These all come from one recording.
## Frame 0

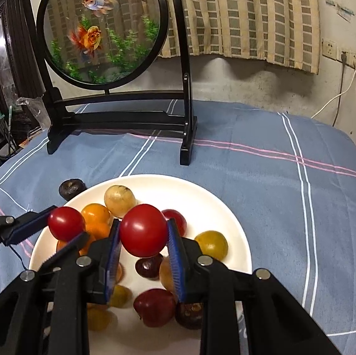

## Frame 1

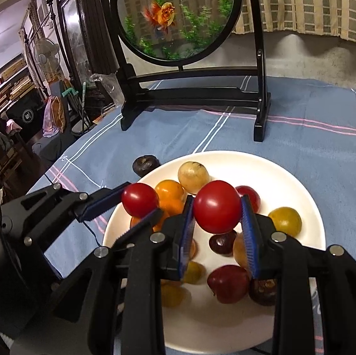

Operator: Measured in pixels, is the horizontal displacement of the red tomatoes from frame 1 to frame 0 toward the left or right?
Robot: left
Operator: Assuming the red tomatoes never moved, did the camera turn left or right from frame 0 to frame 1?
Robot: left
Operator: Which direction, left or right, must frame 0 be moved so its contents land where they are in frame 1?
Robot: right
